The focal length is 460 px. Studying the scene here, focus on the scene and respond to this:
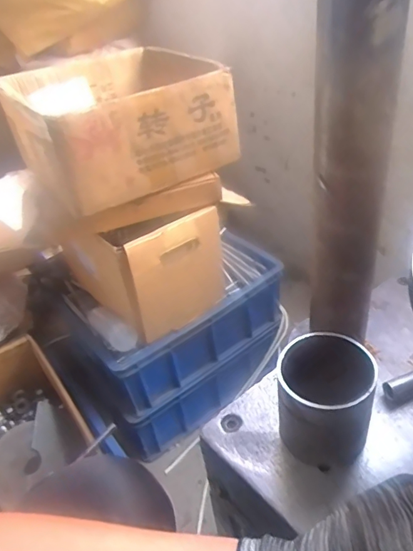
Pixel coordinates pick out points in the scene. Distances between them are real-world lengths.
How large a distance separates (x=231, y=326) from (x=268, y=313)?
0.082 m

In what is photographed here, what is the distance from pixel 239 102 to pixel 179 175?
58.1 cm

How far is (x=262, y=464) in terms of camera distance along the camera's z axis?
42.4 cm

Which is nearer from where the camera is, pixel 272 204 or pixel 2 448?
pixel 2 448

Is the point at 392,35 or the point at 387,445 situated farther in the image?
the point at 387,445

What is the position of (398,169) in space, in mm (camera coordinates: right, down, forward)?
(396, -216, 921)

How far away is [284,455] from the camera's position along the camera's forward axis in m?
0.427

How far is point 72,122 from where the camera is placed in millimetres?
559

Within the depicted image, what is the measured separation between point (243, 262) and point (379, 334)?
411 millimetres

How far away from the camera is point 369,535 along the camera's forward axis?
10.48 inches

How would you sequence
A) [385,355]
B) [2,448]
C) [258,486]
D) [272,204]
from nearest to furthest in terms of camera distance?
[258,486] < [385,355] < [2,448] < [272,204]

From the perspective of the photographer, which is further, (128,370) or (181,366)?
(181,366)

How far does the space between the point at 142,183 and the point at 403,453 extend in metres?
0.461

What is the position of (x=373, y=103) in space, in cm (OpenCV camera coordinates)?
(12.3, -12.6, 33.2)

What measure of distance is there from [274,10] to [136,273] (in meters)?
0.702

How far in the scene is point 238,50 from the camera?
109.4 cm

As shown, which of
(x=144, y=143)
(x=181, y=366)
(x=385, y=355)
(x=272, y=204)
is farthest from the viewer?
(x=272, y=204)

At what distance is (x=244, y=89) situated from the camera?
114.3 cm

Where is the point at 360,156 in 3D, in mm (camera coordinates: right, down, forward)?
(122, -93, 355)

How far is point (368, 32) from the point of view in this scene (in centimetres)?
30.6

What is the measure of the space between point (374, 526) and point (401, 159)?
0.813 metres

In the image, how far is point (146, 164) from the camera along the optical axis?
24.90 inches

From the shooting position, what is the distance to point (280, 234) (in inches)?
55.25
